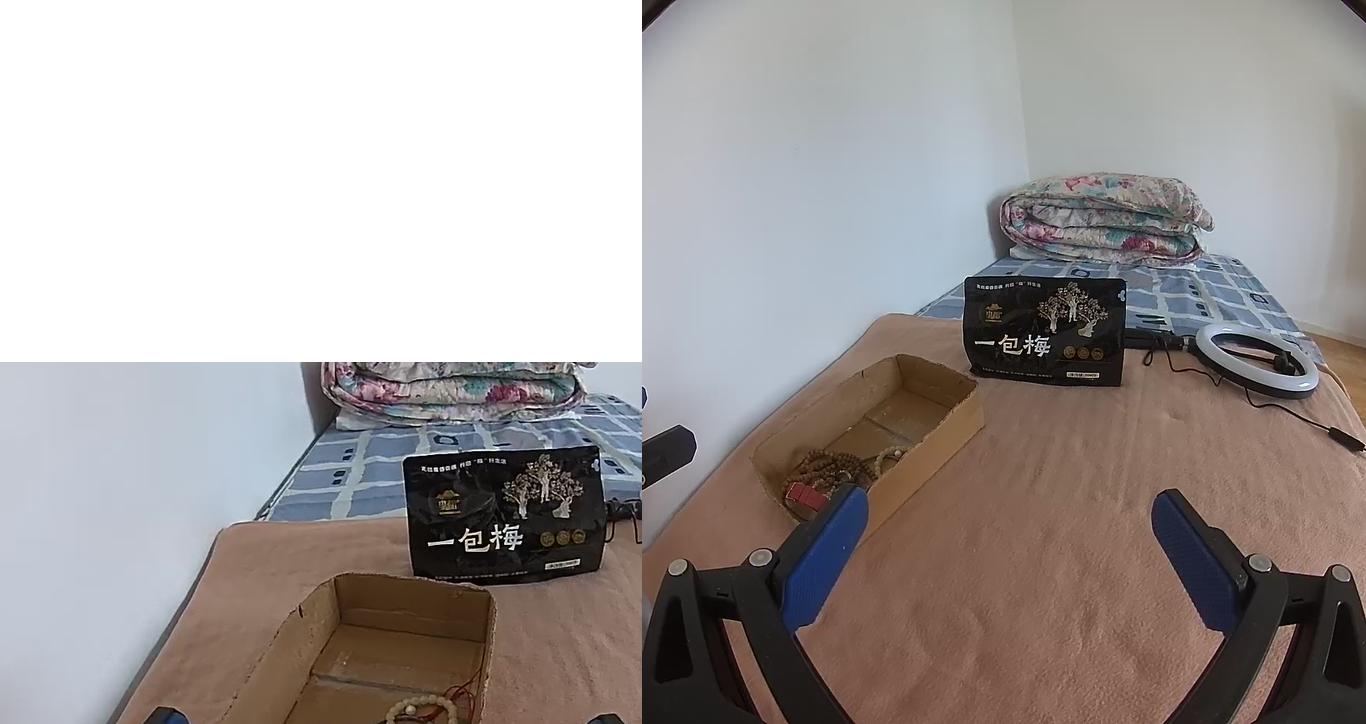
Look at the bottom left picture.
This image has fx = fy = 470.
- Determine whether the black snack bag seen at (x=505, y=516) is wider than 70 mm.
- yes
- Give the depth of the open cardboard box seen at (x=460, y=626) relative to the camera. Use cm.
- That's 44.9 cm.
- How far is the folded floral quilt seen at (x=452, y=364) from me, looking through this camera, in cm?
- 113.6 cm or so.
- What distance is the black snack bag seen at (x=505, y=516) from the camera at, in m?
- Maybe 0.521 m.
